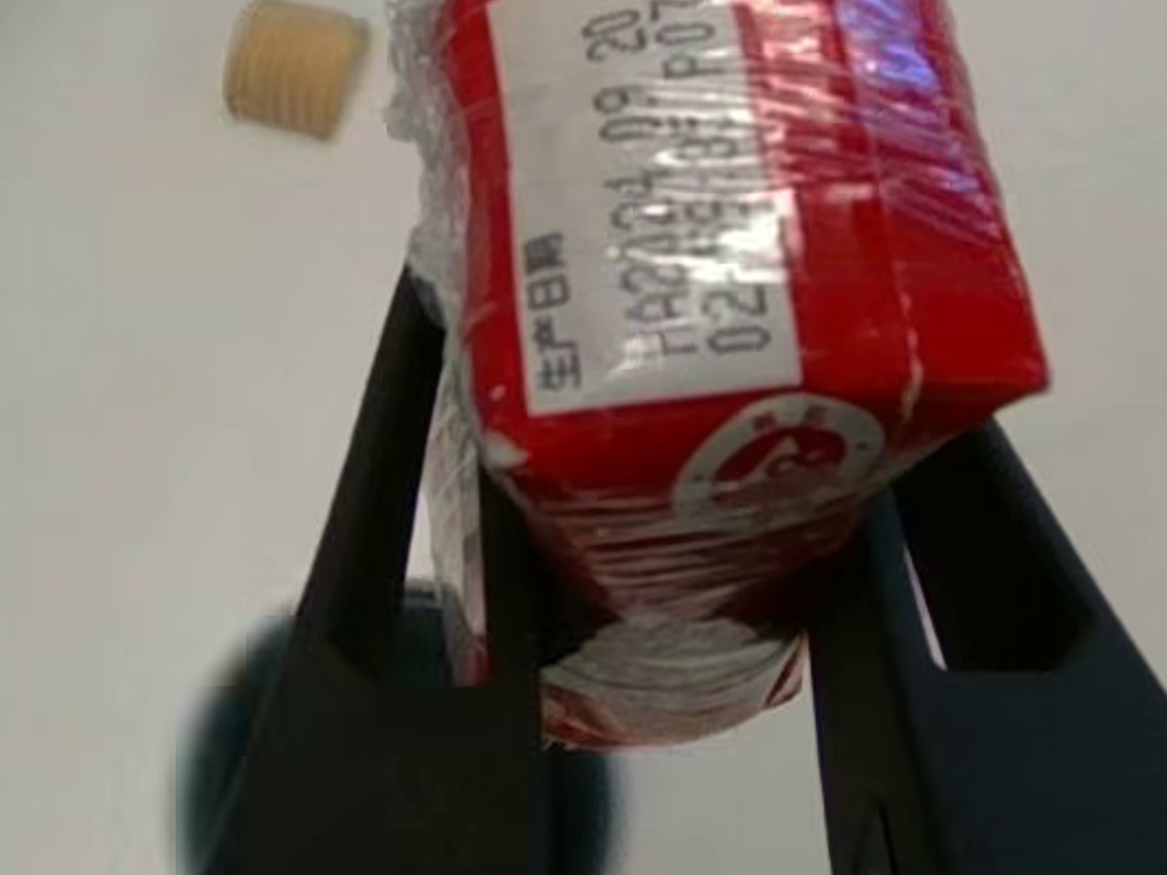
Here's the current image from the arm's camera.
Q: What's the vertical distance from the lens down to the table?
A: 349 millimetres
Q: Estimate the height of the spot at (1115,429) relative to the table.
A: 0 millimetres
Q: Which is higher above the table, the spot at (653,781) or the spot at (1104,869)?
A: The spot at (1104,869)
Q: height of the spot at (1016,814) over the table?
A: 275 millimetres
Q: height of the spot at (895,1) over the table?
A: 283 millimetres
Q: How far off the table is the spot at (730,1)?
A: 283 millimetres
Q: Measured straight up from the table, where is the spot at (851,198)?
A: 284 millimetres
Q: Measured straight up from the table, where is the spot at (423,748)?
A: 272 millimetres
